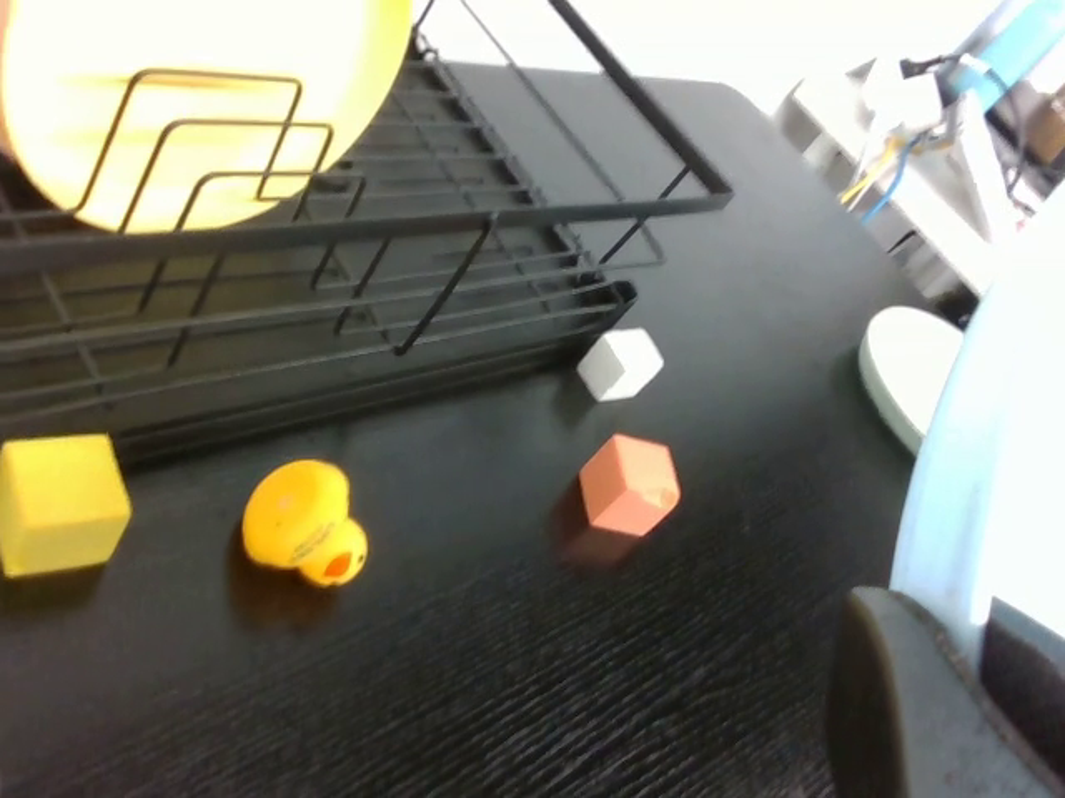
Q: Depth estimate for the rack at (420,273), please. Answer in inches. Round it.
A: approx. 23 inches
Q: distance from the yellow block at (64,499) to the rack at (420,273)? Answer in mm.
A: approx. 273 millimeters
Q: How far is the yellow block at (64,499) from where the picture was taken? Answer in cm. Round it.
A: approx. 36 centimeters
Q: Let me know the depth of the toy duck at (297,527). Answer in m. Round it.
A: approx. 0.41 meters
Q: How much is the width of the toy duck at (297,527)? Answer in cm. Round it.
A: approx. 5 centimeters
